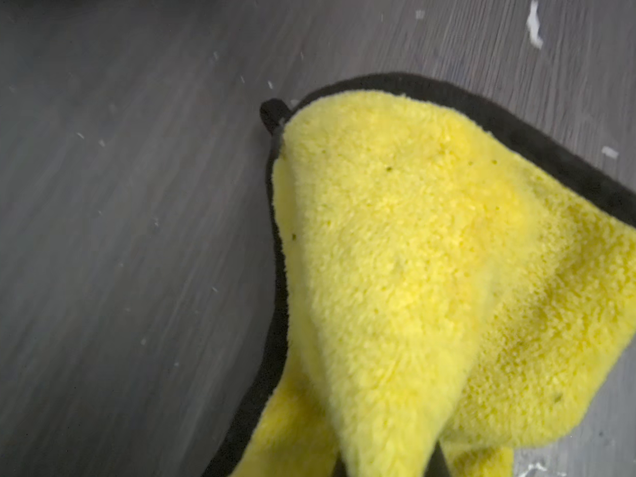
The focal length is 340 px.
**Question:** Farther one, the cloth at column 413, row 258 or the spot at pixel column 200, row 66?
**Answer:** the spot at pixel column 200, row 66

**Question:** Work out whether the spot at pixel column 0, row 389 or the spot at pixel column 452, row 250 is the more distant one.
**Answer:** the spot at pixel column 0, row 389

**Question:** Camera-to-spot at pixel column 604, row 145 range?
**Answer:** about 15.8 cm

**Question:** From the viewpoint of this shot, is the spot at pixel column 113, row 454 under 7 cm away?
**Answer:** no

